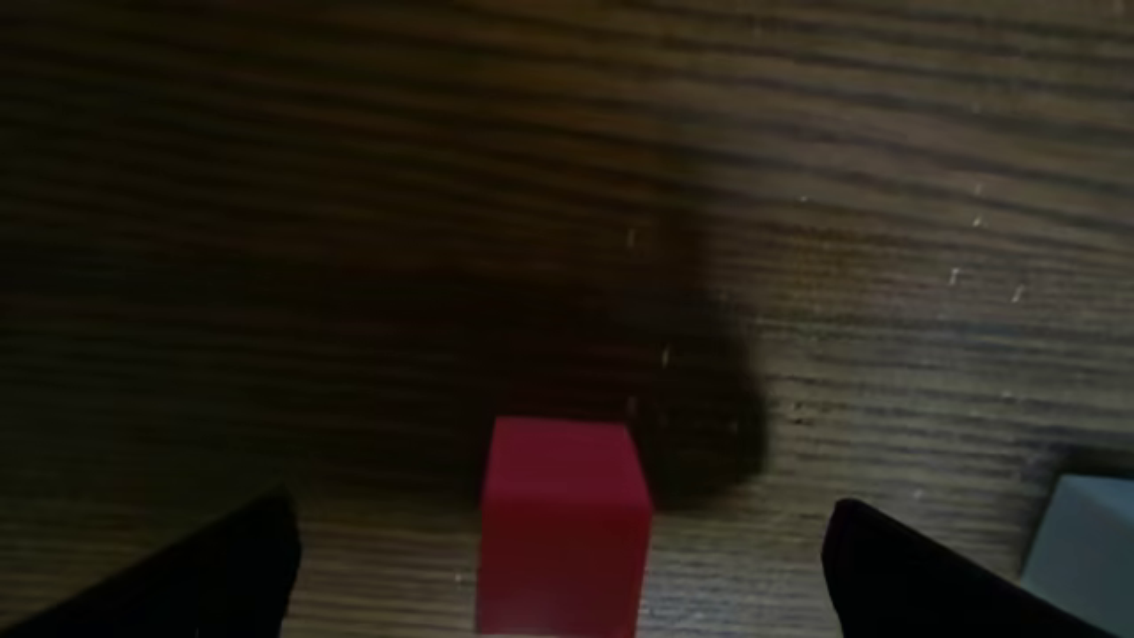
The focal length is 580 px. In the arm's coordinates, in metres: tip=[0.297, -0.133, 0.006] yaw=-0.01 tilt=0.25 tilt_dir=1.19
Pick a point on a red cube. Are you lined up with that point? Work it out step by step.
Red cube: at (564, 525)
Going straight down, the gripper lands at: (555, 533)
Error right in the image ≈ 0.001 m
Error up in the image ≈ 0.008 m
Image right, in the arm's axes = (cos(yaw), sin(yaw)) = (cos(-0.01), sin(-0.01)) = (1.000, -0.010)
Image up, in the arm's axes = (-sin(yaw), cos(yaw)) = (0.010, 1.000)
Move = error right × image right + error up × image up = 0.001 × (1.000, -0.010) + 0.008 × (0.010, 1.000) = (0.001, 0.008) m
Target = tip + move = (0.297, -0.133) + (0.001, 0.008) = (0.298, -0.125) m
Length of the move = √(0.001² + 0.008²) = 0.008 m
Lined up (within 0.02 m)? 0.008 < 0.02, so yes
